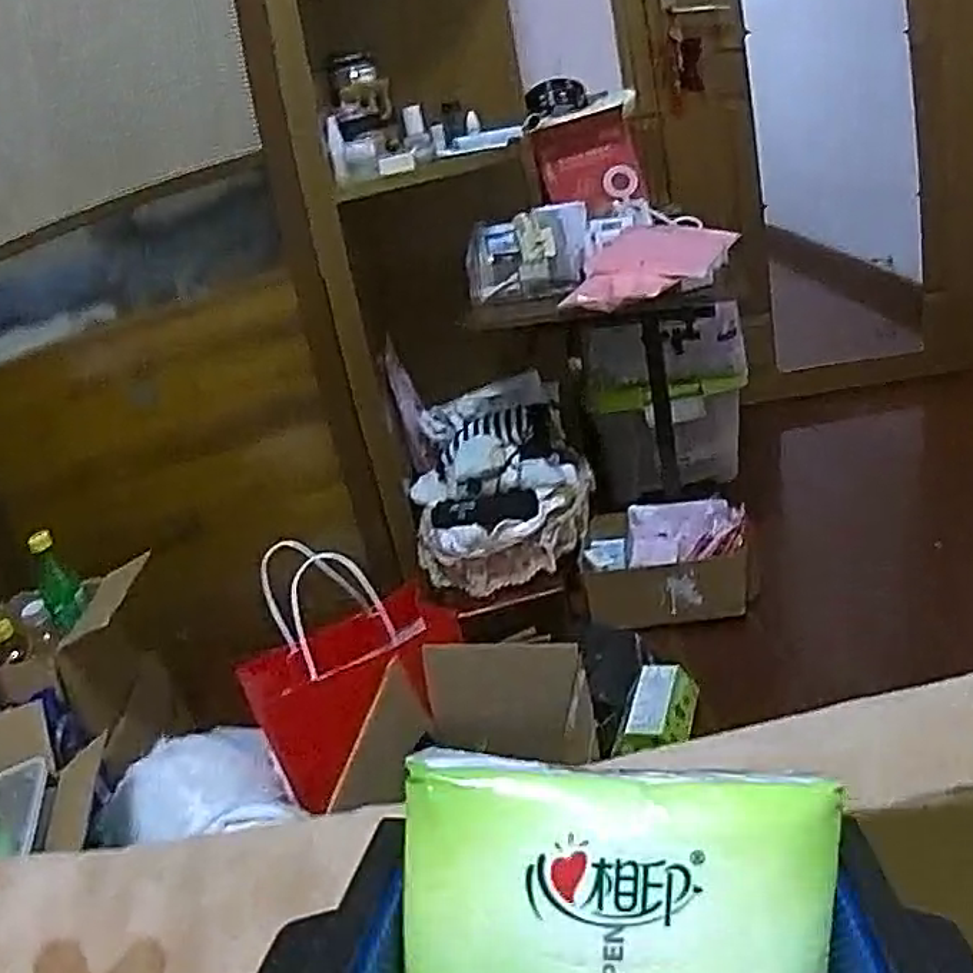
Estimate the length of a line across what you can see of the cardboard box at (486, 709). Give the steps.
True size: about 21.7 cm
Opposite edges: (359, 735), (586, 689)
Size in pixels = sqrt((586 - 359)^2 + (735 - 689)^2) = 232 px
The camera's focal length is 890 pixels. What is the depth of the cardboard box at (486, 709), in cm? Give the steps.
Distance = focal length * true size / size in pixels = 890 * 21.7 / 232 = 83.2 cm
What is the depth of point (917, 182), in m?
1.778
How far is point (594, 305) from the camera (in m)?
1.047
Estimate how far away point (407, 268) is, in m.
1.310
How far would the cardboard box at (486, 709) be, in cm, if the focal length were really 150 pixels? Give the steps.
Distance = focal length * true size / size in pixels = 150 * 21.7 / 232 = 14.0 cm
